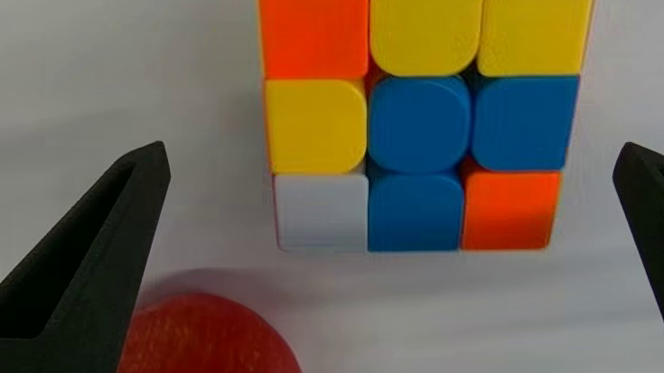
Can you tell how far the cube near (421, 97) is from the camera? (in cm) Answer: Roughly 13.4 centimetres from the viewpoint.
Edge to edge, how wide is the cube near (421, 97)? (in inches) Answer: 0.9 inches wide.
